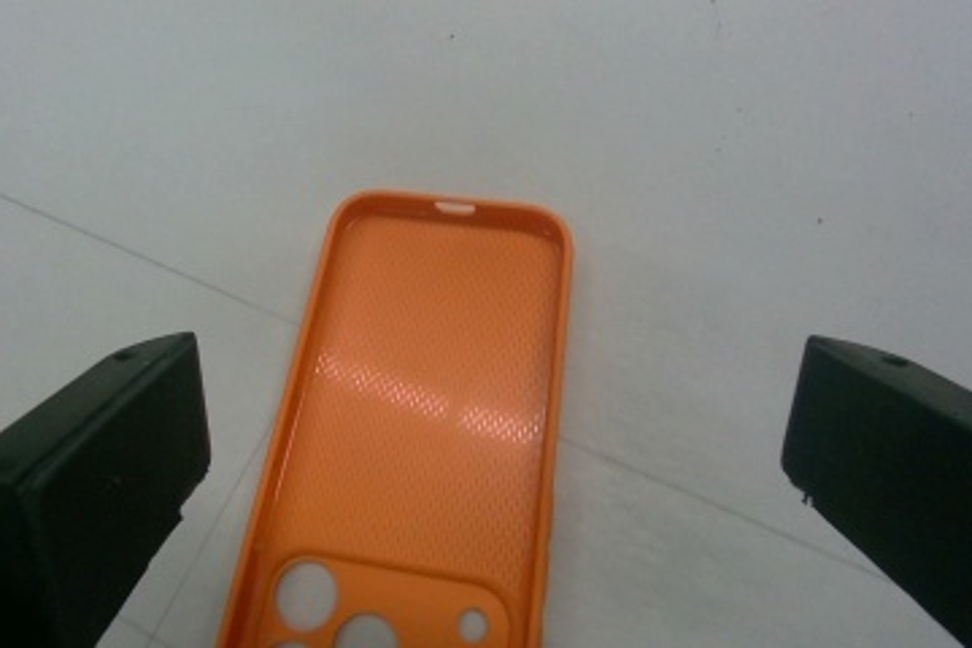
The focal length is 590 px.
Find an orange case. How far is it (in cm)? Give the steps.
Position in the image: (406, 484)
Endpoints: (280, 416), (554, 441)
Size in pixels = sqrt((554 - 280)^2 + (441 - 416)^2) = 275 px
Actual size ≈ 7.8 cm
Depth = focal length * actual size / size in pixels = 590 * 7.8 / 275 = 16.7 cm
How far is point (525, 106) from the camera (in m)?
0.205
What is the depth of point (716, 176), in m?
0.190
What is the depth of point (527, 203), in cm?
19.1
